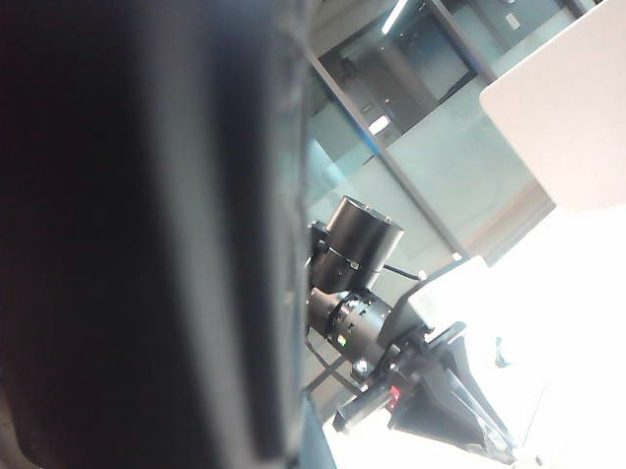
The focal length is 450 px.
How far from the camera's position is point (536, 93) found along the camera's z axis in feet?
2.556

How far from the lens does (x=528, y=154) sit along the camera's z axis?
911mm

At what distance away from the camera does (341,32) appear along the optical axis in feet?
10.568

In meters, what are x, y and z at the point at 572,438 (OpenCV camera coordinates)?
(0.228, 0.180, 0.392)

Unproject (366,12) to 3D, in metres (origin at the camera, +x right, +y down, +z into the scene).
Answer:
(0.388, -1.618, 3.268)

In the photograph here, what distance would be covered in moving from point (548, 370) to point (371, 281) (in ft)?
1.204

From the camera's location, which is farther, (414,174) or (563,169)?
(414,174)

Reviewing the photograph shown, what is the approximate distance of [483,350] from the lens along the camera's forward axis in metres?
0.754

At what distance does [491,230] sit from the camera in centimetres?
334.3

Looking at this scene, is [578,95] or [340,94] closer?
[578,95]

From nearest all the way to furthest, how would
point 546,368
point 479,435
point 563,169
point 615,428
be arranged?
point 479,435 → point 615,428 → point 546,368 → point 563,169

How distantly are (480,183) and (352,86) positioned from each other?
3.926 feet

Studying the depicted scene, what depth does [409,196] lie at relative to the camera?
10.698ft

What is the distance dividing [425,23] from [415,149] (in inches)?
37.28

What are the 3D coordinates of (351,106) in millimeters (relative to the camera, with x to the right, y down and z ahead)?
(272, -904, 3168)

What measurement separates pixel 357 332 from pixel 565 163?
2.312 feet

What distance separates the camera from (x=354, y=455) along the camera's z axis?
0.751 meters

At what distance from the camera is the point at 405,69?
3284 millimetres

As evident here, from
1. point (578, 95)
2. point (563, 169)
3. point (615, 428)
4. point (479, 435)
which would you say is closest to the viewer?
point (479, 435)

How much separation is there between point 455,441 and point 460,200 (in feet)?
10.502

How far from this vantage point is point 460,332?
340mm

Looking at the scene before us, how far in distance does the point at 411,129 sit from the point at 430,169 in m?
0.327
